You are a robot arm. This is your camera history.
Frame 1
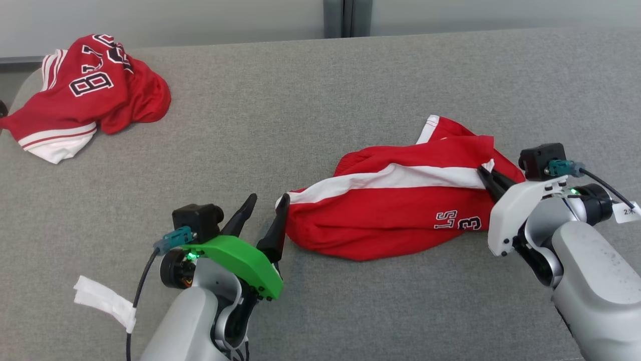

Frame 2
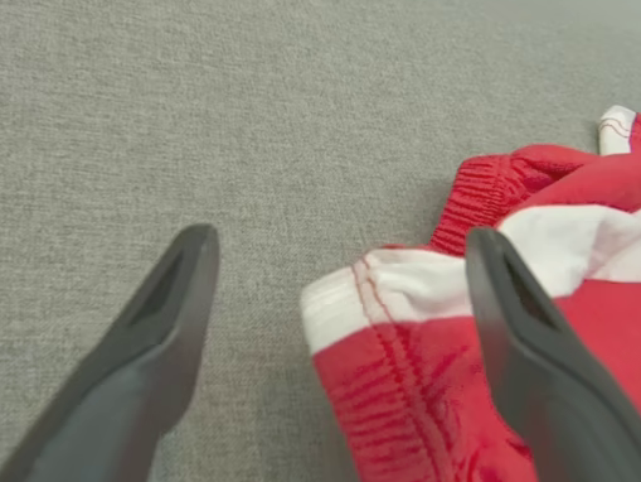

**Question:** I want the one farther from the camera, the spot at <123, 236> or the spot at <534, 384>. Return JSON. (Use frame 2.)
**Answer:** {"estimate": "spot at <123, 236>"}

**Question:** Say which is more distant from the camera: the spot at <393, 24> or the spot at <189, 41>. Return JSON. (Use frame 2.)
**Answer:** {"estimate": "spot at <393, 24>"}

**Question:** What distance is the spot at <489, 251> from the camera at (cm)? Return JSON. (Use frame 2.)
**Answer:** {"estimate_cm": 9.7}

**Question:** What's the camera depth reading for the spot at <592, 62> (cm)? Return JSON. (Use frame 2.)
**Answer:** {"estimate_cm": 38.8}

